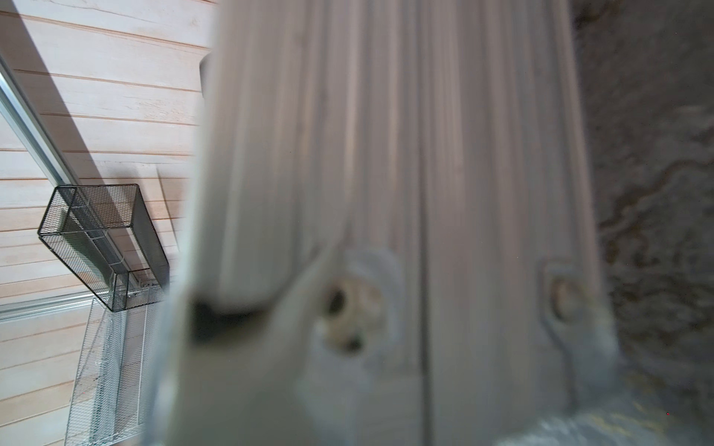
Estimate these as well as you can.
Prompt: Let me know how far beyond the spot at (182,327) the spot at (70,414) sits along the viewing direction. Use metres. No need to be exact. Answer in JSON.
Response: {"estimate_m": 0.55}

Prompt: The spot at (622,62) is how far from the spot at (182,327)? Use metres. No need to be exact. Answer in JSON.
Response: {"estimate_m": 0.12}

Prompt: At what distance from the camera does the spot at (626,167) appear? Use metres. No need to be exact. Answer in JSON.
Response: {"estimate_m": 0.07}

